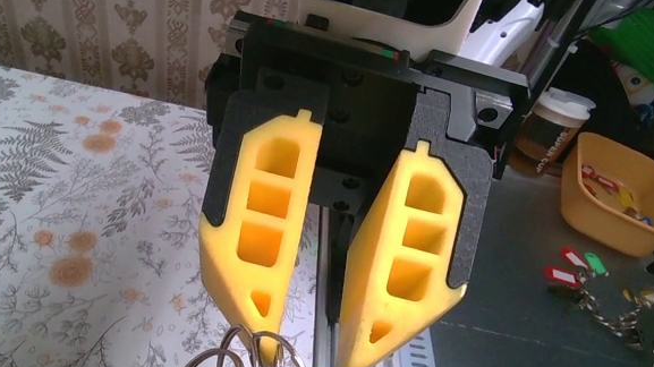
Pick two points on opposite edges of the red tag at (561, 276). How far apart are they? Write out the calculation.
Real size ≈ 4.6 cm
Opposite edges: (546, 272), (579, 282)
Size in the image = √((579 − 546)² + (282 − 272)²) = 34 px
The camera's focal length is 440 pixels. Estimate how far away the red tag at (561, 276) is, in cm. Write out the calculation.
Distance from the camera = focal length × real size ÷ size in the image = 440 × 4.6 ÷ 34 = 59.5 cm
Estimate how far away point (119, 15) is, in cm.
66.4
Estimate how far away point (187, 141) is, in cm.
63.6
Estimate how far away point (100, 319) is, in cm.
41.8
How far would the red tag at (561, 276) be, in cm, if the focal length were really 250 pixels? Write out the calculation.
Distance from the camera = focal length × real size ÷ size in the image = 250 × 4.6 ÷ 34 = 33.8 cm
